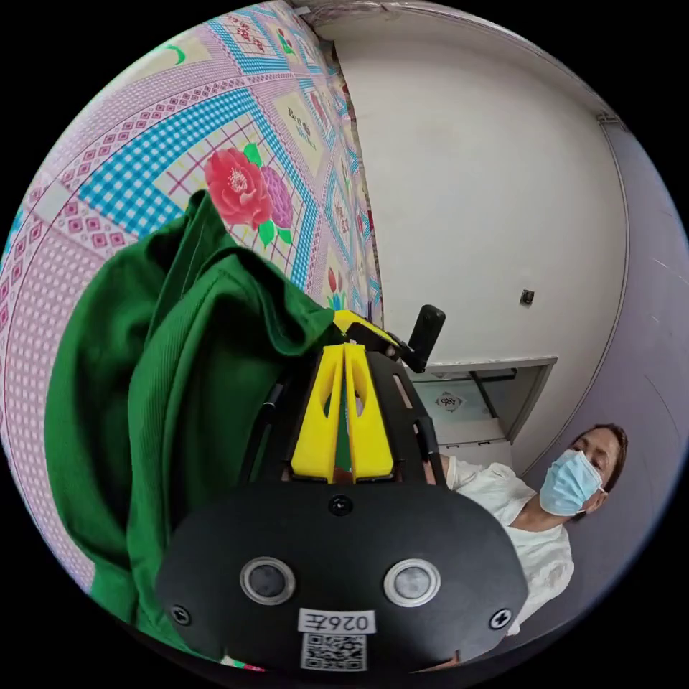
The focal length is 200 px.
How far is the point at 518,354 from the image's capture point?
1.276 metres

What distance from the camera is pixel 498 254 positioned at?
3.064ft

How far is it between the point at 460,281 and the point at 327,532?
4.419 ft

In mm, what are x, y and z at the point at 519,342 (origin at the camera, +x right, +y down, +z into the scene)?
(1297, -59, 1220)

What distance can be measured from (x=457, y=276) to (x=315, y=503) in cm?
132.8

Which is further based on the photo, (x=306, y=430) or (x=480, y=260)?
(x=480, y=260)

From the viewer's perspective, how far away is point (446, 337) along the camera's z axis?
1.345 m

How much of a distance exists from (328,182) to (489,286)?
3.721ft

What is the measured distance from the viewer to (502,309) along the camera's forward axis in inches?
44.15

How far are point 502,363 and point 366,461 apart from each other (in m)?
1.791

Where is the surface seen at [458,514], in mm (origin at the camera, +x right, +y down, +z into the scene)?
(31, 46, 41)

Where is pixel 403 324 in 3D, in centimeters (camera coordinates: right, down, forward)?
(37.5, -18.1, 135.9)

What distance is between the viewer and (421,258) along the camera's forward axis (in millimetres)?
1076

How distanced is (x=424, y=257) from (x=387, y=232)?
10.14 inches

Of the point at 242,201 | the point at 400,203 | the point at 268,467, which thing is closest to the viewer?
the point at 268,467

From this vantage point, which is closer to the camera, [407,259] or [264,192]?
[264,192]

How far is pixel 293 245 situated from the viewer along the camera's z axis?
0.895ft

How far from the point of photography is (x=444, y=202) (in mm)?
856

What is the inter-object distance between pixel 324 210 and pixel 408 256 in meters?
0.839

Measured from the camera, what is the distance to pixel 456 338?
4.358ft

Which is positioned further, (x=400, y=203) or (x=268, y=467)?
(x=400, y=203)

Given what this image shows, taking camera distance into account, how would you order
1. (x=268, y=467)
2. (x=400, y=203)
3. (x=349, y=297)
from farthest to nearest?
(x=400, y=203) > (x=349, y=297) > (x=268, y=467)

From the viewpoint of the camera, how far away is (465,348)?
4.463ft
